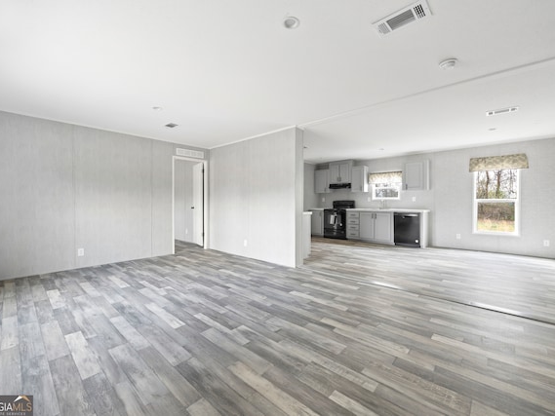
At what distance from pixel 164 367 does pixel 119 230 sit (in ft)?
12.8

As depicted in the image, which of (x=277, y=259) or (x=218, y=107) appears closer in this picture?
(x=218, y=107)

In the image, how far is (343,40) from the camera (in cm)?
207

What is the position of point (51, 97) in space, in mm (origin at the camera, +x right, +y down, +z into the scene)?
(-2935, -1434, 3316)

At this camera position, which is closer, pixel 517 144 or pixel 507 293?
pixel 507 293

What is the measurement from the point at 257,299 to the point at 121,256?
3372 mm

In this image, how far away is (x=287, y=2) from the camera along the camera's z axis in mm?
1698

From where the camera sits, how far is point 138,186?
5.13 meters

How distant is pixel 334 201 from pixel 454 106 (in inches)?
207

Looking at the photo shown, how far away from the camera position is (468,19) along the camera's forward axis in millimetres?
1807

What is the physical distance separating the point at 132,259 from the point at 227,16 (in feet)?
15.5

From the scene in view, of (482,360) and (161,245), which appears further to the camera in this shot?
(161,245)

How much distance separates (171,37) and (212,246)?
15.5ft

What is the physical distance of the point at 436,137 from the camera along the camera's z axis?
512 cm

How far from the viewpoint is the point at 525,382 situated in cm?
157

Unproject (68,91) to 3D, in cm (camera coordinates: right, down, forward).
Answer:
(-254, -143, 310)

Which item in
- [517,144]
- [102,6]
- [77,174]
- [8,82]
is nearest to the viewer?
[102,6]

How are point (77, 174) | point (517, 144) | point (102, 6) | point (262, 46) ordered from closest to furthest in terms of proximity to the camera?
point (102, 6) → point (262, 46) → point (77, 174) → point (517, 144)

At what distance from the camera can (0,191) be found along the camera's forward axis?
12.3ft

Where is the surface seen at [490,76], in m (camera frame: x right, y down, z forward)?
(2.24, -1.38, 2.57)

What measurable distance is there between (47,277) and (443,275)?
20.2 ft

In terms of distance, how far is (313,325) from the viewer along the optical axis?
2333 mm

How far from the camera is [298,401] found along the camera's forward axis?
1.44m
